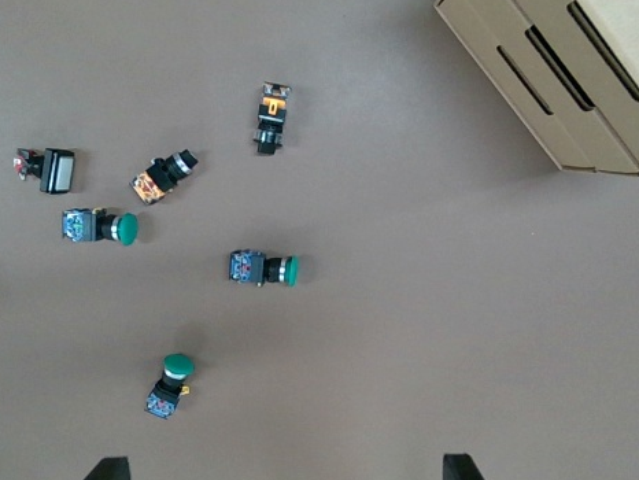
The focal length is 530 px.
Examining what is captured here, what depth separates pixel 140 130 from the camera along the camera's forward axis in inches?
24.53

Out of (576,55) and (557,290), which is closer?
(576,55)

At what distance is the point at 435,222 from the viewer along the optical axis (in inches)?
25.17

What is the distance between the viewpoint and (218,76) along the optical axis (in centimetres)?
61.3

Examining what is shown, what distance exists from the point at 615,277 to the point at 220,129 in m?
0.51

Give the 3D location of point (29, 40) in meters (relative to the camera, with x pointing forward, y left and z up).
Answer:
(0.607, 0.326, 0.224)

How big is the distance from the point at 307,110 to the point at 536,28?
0.852 feet

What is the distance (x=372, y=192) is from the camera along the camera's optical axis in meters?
0.63

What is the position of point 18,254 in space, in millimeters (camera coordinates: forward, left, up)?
(648, 369, -18)

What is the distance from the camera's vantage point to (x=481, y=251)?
2.116ft

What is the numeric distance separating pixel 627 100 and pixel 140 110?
1.610 feet

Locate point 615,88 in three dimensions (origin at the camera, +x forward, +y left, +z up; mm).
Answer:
(402, -223, 114)

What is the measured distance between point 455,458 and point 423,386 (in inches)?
22.05

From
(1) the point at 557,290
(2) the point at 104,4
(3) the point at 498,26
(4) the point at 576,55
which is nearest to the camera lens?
(4) the point at 576,55

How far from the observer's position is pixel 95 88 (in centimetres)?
61.6

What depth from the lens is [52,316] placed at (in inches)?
26.02

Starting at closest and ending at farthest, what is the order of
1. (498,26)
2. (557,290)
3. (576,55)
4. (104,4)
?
1. (576,55)
2. (498,26)
3. (104,4)
4. (557,290)

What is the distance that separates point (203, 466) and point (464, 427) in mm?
352

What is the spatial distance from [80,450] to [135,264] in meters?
0.27

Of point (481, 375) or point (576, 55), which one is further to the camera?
point (481, 375)

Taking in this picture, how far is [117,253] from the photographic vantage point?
64.7 centimetres

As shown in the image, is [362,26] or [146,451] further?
[146,451]

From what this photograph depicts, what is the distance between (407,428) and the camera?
685mm
